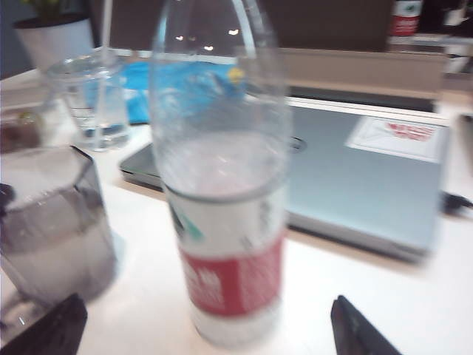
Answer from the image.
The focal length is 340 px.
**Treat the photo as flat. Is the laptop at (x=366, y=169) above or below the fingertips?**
above

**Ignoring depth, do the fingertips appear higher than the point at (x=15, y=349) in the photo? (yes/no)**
yes

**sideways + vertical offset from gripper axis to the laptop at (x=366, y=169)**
right by 0.130 meters and down by 0.088 meters

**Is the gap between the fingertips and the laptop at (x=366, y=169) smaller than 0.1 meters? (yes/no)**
no

